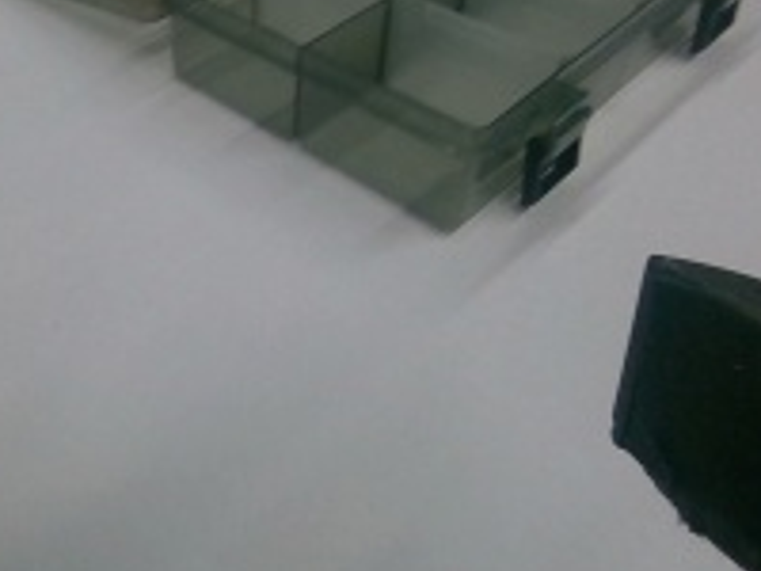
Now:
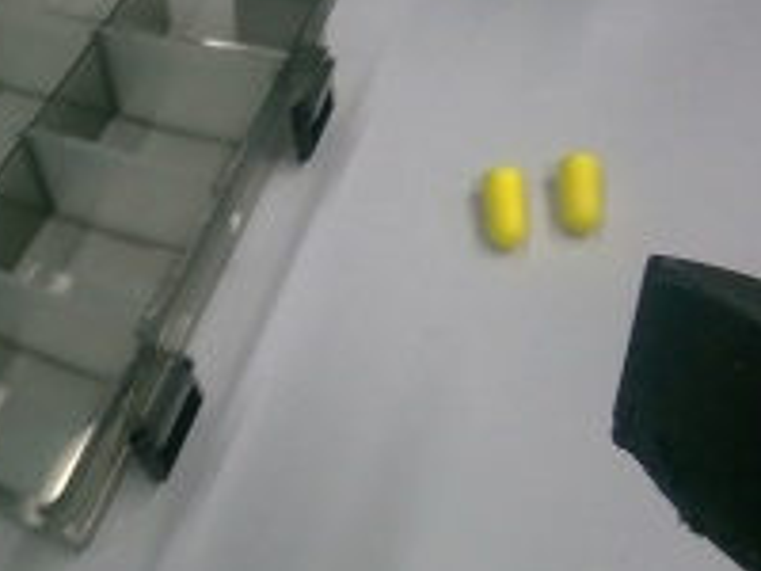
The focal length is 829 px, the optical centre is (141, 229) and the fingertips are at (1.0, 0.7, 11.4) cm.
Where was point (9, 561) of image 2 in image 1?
[381, 226]
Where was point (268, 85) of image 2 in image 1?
out of view
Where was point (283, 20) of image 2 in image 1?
out of view
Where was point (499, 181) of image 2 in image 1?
out of view
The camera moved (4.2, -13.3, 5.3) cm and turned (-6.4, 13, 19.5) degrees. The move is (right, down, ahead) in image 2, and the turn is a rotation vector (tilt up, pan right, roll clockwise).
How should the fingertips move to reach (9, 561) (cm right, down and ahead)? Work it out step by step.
Match in image 1: (381, 226)
Lens distortion: small
With the camera's turn undone = (381, 226) rotated by (6.4, -13, -19.5) degrees = (162, 89)
Shift in y = 89 - 561 = -472 px
Pixels from centre = 89 - 229 = -140 px
Depth = (focal length * move down - pixels from centre * move ahead) / shift = (829 * (-13.3) - (-140) * 5.3) / (-472) = (-11025.7 - (-742)) / (-472) = -10283.7 / (-472) = 21.8 cm
Right of the camera = (x - centre x) * depth / focal length = (9 - 141) * 21.8 / 829 = -3.5 cm
Down from the camera = (y - centre y) * depth / focal length = (561 - 229) * 21.8 / 829 = 8.7 cm
From the fingertips = (right, down, depth) - fingertips = (-3.5, 8.7, 21.8) - (1.0, 0.7, 11.4) = (-4.5, 8.0, 10.4) cm
Would the fingertips close on that exact spot? no
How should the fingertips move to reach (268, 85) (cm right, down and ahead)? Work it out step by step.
Match in image 1: out of view, so can't triangulate
Depth: about 25.8 cm
Right of the camera = (x - centre x) * depth / focal length = (268 - 141) * 25.8 / 829 = 4.0 cm
Down from the camera = (y - centre y) * depth / focal length = (85 - 229) * 25.8 / 829 = -4.5 cm
From the fingertips = (right, down, depth) - fingertips = (4.0, -4.5, 25.8) - (1.0, 0.7, 11.4) = (3.0, -5.2, 14.4) cm
Would the fingertips close on that exact spot? no
